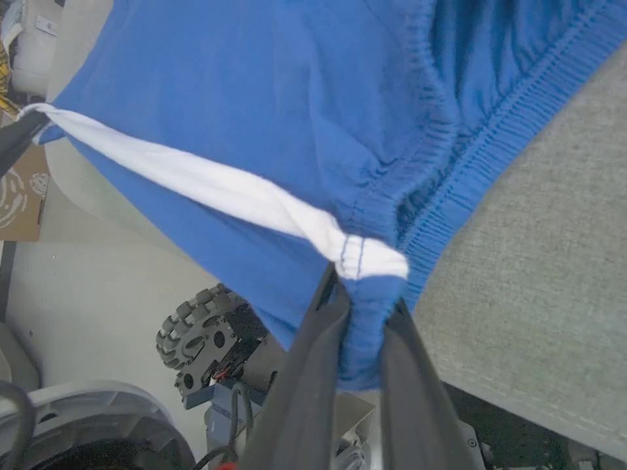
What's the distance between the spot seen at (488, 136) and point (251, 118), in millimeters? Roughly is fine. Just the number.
107
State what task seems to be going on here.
A robot seems to be handling a garment, possibly to fold or spread it out.
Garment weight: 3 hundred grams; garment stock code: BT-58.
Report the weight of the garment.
The garment weighs 3 hundred grams.
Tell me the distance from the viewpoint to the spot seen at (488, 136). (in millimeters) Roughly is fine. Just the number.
99
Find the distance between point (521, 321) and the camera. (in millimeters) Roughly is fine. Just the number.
106
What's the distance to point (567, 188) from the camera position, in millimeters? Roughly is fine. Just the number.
95
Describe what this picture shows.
A gripper pinches part of a blue garment with a white stripe lying over a pale grey-beige surface, with a chunky roller wheel, a rounded bin and a cardboard box visible around it.
